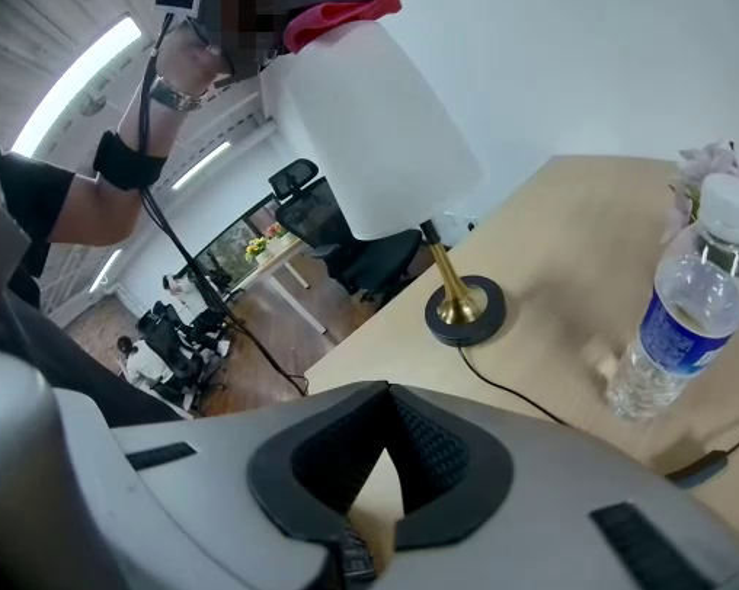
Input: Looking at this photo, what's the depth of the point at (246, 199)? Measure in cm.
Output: Approximately 363.9 cm.
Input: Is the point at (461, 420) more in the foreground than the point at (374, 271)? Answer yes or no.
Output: Yes.
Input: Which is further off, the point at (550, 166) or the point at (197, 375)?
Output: The point at (197, 375).
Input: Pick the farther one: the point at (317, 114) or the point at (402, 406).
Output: The point at (317, 114).
